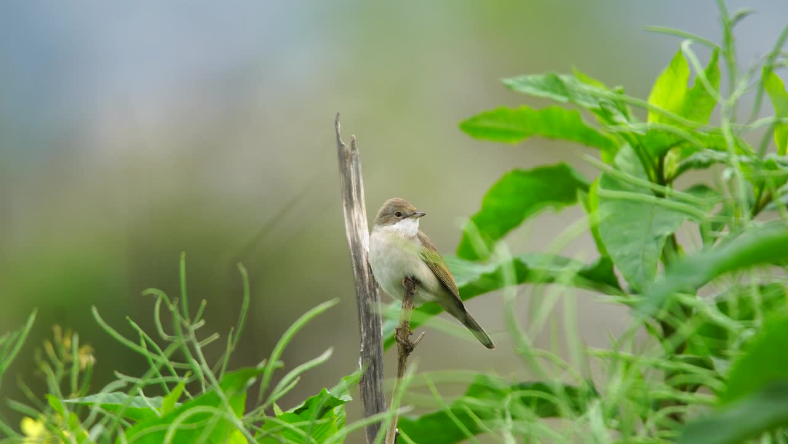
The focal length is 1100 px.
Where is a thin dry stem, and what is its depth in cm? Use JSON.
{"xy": [402, 348], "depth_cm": 84.1}
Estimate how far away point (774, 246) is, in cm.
55.2
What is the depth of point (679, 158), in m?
0.909
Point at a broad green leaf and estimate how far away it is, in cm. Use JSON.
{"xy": [520, 272], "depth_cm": 91.3}
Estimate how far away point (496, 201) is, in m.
0.972
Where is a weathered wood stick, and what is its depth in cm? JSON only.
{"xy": [362, 281], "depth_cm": 85.3}
